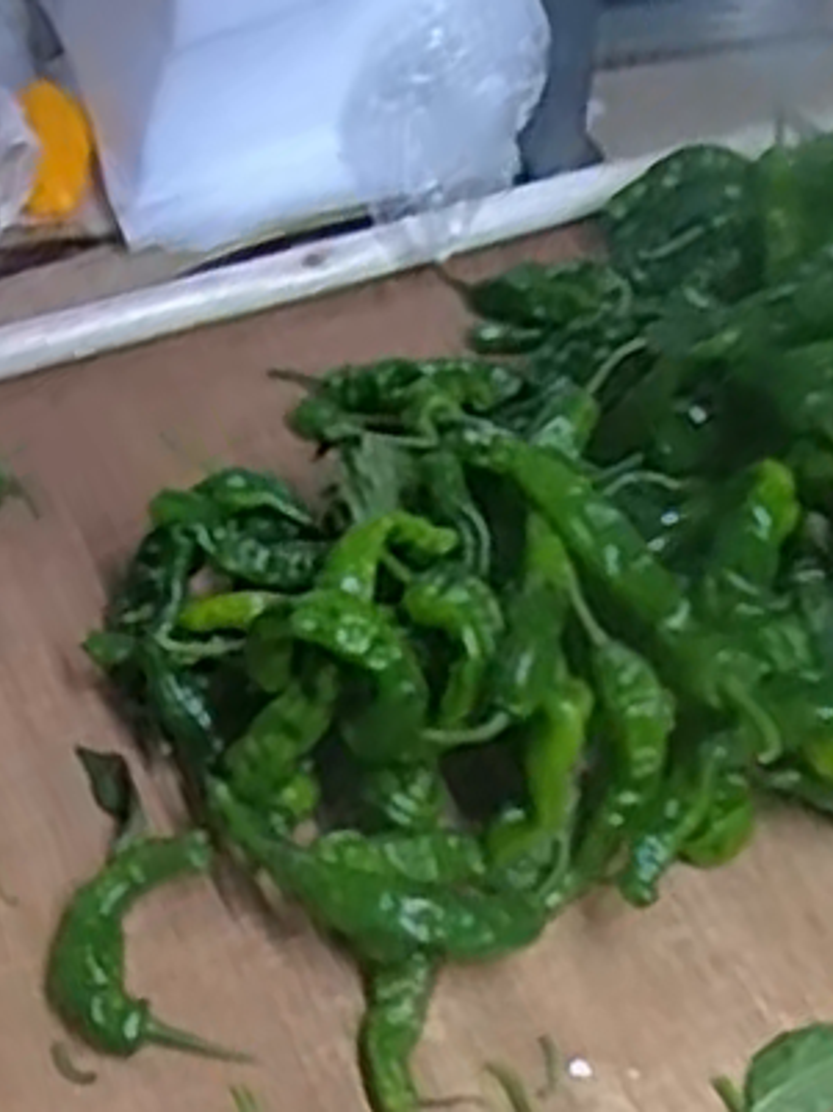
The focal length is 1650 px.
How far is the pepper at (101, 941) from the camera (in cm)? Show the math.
Edges: (135, 835), (135, 1052)
True size ≈ 7.6 cm
Size in the image = 1052 − 835 = 217 px
Distance = focal length × true size / size in the image = 1650 × 7.6 / 217 = 57.8 cm
